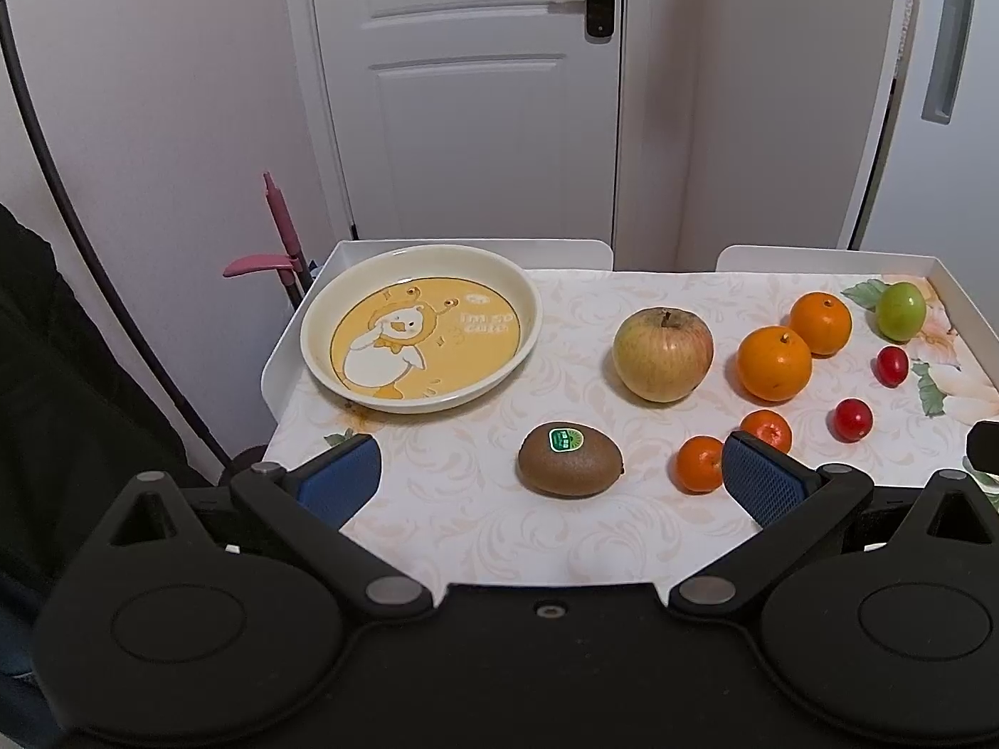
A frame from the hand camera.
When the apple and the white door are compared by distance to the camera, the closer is the apple.
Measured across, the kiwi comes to 0.067 m.
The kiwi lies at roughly 0.313 m from the camera.
